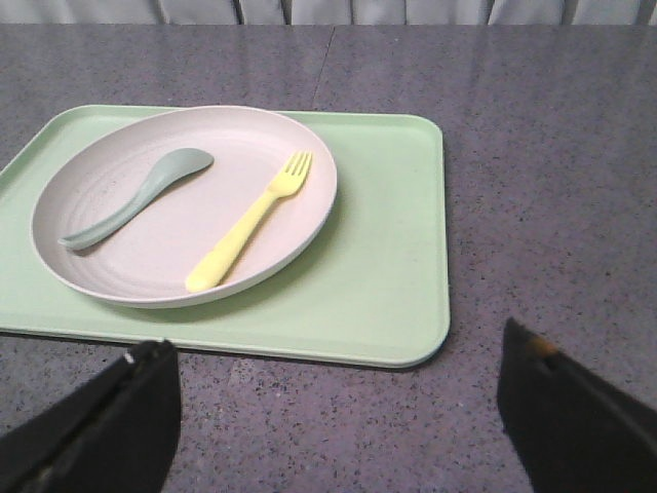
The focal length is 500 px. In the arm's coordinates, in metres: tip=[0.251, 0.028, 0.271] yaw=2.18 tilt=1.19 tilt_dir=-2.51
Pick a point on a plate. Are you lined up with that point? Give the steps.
Plate: at (140, 267)
Spot straight below the gripper: below the picture
Error right in the picture ≈ -0.151 m
Error up in the picture ≈ 0.189 m
Picture right, in the arm's axes = (cos(yaw), sin(yaw)) = (cos(2.18), sin(2.18)) = (-0.572, 0.820)
Picture up, in the arm's axes = (-sin(yaw), cos(yaw)) = (-0.820, -0.572)
Move = error right × picture right + error up × picture up = -0.151 × (-0.572, 0.820) + 0.189 × (-0.820, -0.572) = (-0.069, -0.232) m
New position = tip + move = (0.251, 0.028) + (-0.069, -0.232) = (0.182, -0.204) m
Length of the move = √((-0.069)² + (-0.232)²) = 0.242 m
Lined up (within 0.02 m)? 0.242 ≥ 0.02, so no
